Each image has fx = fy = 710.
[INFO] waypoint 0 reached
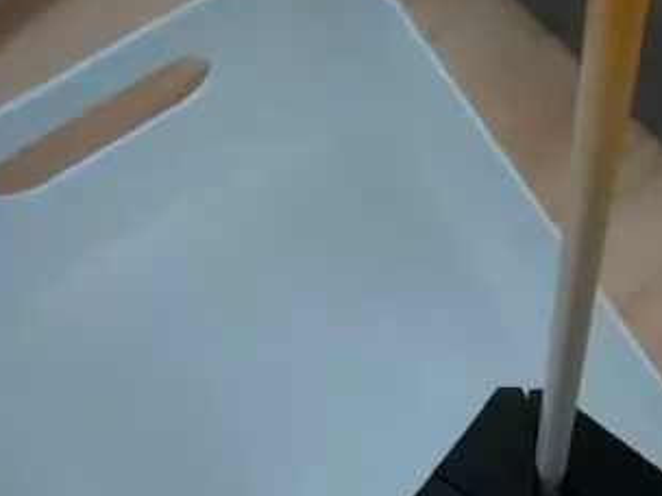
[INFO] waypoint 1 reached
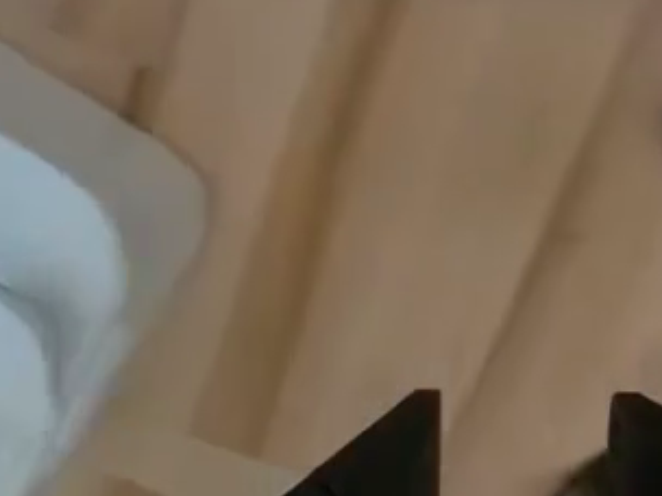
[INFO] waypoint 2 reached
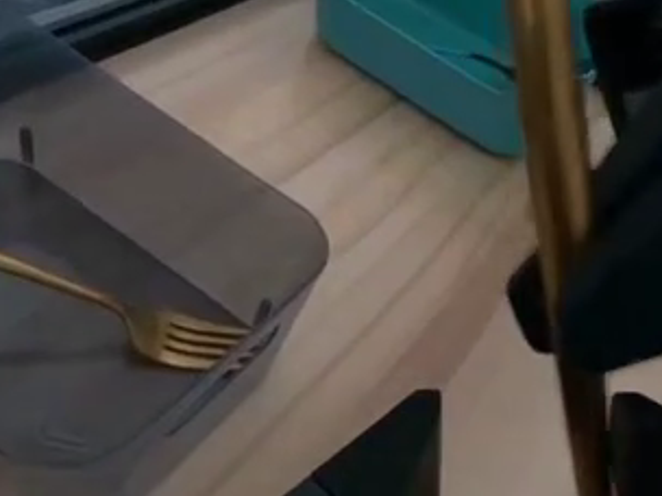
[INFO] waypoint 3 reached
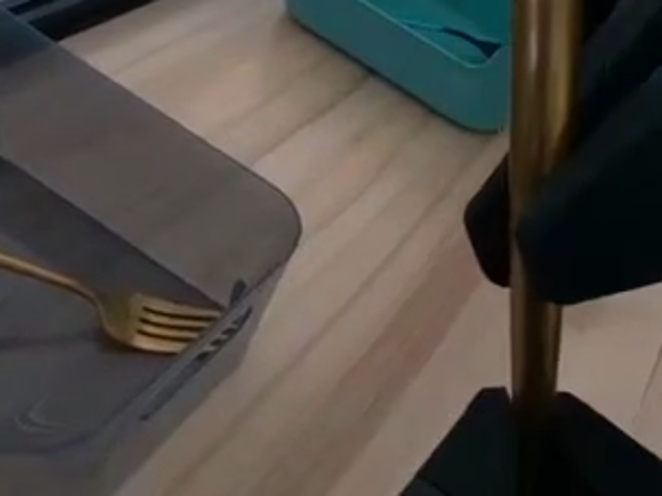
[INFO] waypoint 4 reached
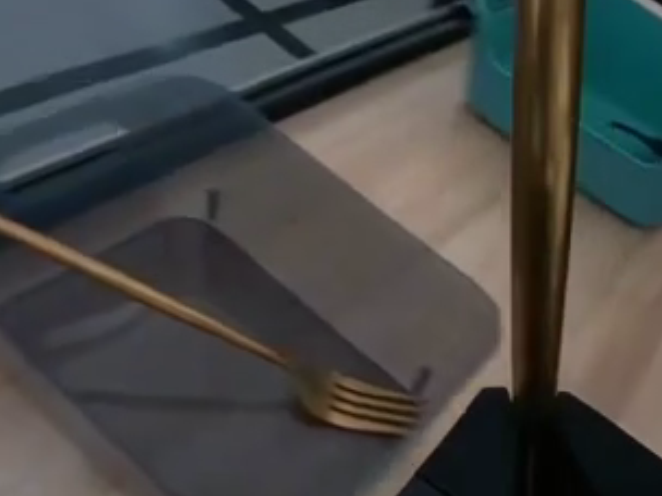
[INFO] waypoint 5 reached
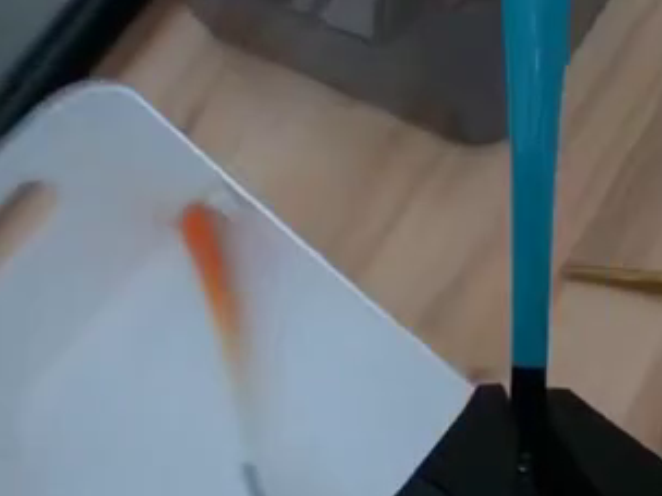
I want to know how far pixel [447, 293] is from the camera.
263 millimeters or so.

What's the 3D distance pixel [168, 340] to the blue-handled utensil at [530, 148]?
I'd say 226 millimeters.

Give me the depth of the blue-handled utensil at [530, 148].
Depth: 92 millimeters.

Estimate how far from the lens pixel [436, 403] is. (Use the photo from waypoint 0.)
Approximately 213 millimeters.

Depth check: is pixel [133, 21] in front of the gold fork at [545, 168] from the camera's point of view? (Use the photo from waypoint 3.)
no

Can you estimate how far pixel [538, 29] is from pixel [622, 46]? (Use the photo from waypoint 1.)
I get 27 millimeters.

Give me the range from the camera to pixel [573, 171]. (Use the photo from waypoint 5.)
Estimated at 266 millimeters.

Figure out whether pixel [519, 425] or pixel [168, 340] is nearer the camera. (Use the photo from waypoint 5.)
pixel [519, 425]

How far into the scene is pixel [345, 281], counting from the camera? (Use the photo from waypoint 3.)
The depth is 373 millimeters.

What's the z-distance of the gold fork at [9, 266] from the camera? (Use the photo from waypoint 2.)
Maybe 303 millimeters.

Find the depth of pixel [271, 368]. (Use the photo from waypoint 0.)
Maybe 218 millimeters.

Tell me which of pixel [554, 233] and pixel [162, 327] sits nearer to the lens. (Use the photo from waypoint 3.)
Pixel [554, 233], it seems.

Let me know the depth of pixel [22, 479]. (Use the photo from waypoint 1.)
It's roughly 272 millimeters from the lens.

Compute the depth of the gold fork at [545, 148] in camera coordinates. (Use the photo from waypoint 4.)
That's 77 millimeters.

